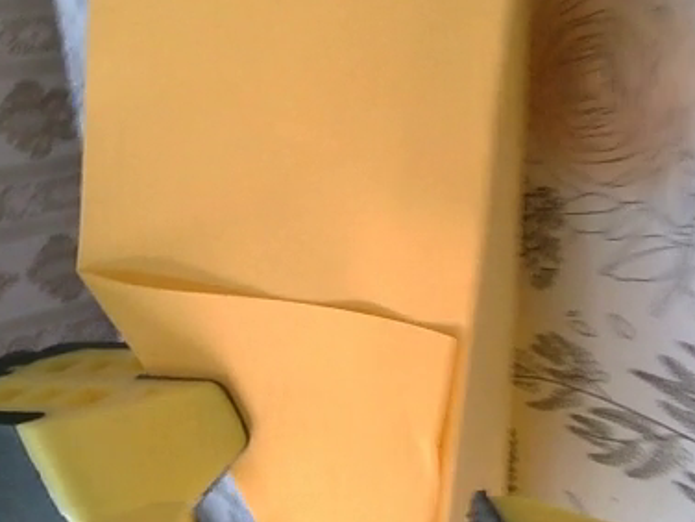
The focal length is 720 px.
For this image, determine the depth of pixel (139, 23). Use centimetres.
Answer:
roughly 14.5cm
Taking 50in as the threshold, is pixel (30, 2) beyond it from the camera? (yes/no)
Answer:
no
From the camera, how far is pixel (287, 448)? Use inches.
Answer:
roughly 5.7in
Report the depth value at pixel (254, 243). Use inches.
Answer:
roughly 5.5in
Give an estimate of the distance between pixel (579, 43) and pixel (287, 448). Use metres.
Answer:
roughly 0.095m
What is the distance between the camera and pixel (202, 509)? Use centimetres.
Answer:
roughly 49.9cm
